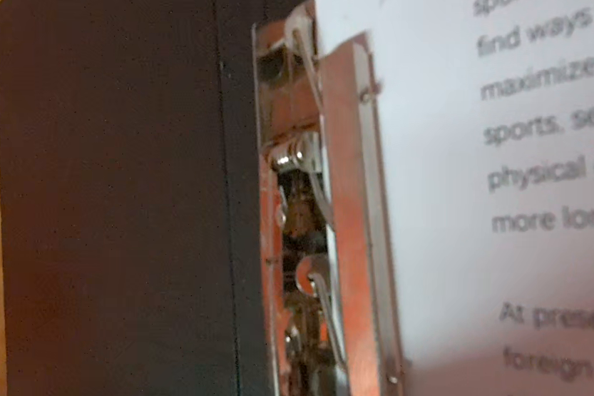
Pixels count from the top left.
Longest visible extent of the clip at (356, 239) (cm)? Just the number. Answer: 7.6
